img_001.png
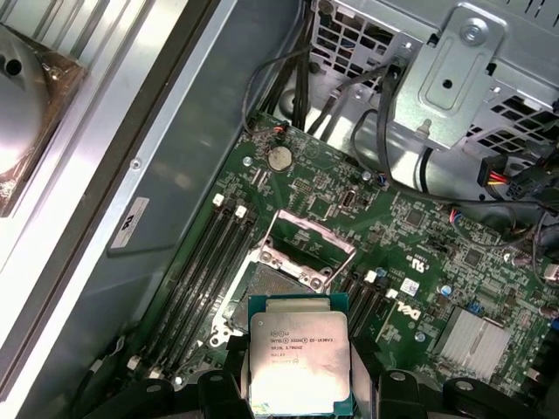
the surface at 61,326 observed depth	14 cm
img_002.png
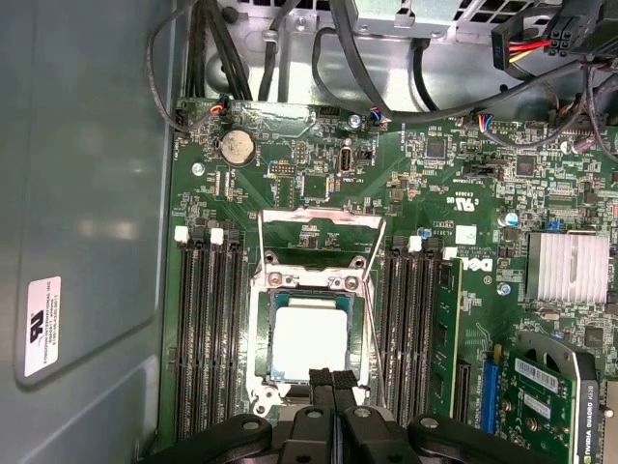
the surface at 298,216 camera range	23 cm
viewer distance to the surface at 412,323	24 cm
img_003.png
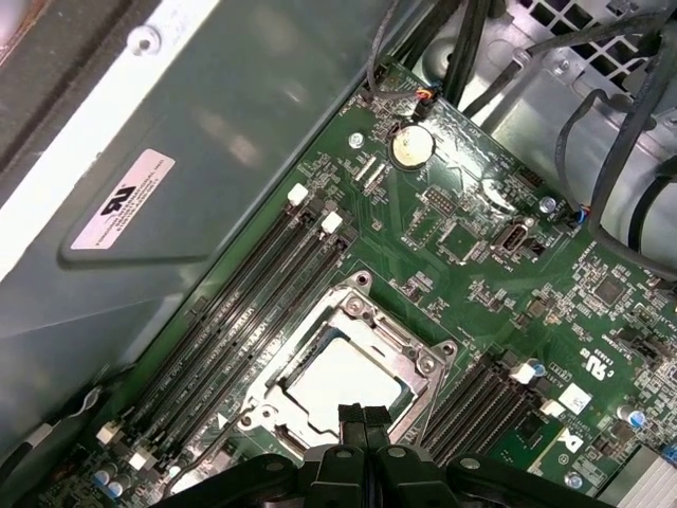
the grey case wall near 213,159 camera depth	13 cm
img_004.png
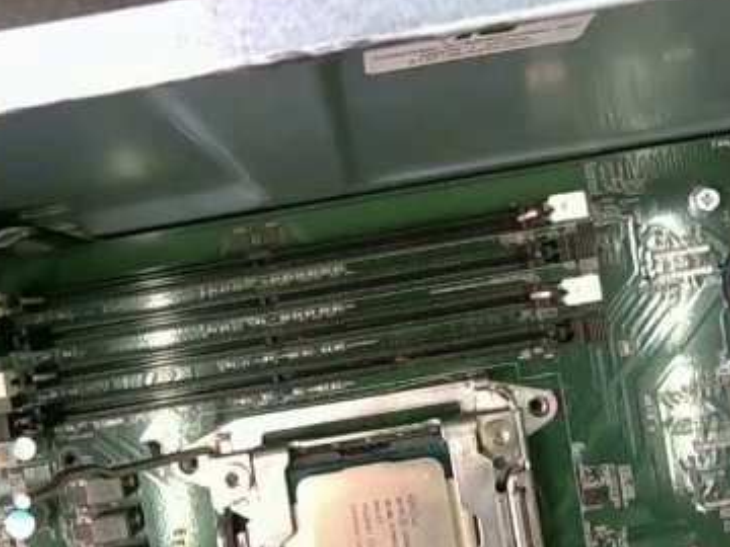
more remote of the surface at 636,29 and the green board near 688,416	the green board near 688,416
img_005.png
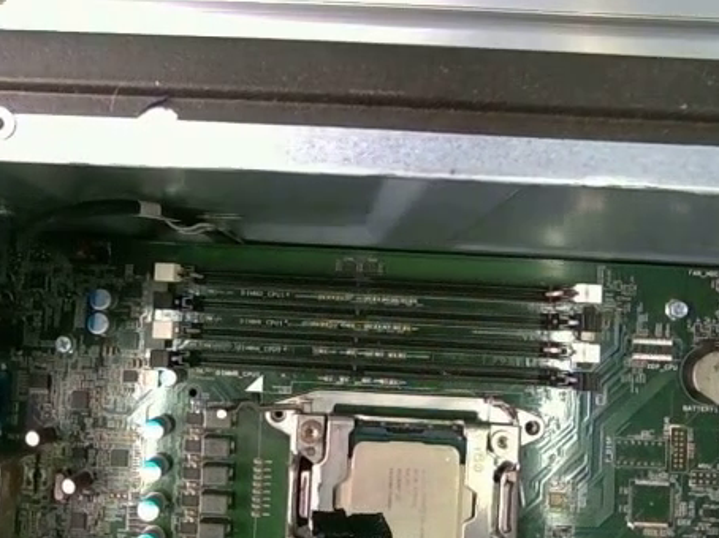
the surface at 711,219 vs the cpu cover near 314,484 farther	the cpu cover near 314,484
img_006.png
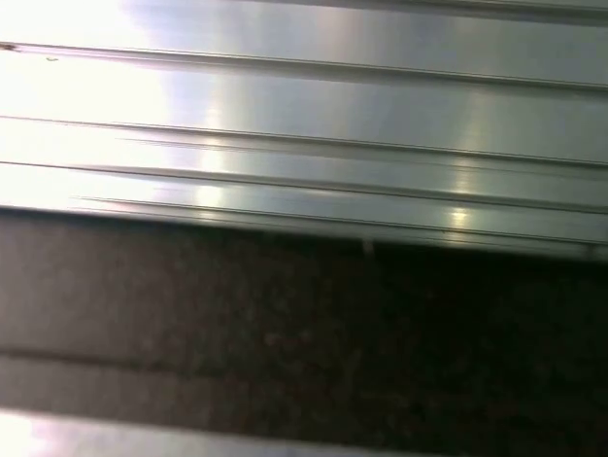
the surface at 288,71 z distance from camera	20 cm
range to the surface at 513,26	20 cm
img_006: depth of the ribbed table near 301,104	20 cm
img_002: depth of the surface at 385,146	24 cm
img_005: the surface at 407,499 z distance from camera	22 cm
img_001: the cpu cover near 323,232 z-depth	28 cm
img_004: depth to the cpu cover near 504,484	21 cm
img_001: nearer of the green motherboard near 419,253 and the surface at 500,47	the surface at 500,47
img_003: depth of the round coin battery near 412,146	20 cm
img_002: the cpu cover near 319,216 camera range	23 cm
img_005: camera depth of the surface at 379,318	23 cm
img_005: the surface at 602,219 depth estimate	17 cm
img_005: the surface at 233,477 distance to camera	23 cm
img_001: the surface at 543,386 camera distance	28 cm
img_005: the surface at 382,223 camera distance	19 cm
